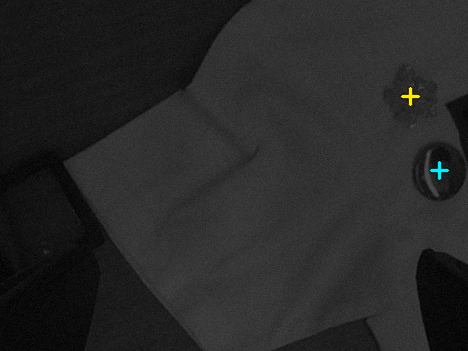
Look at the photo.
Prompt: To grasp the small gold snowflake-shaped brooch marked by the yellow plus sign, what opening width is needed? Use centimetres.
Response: approximately 4.1 centimetres

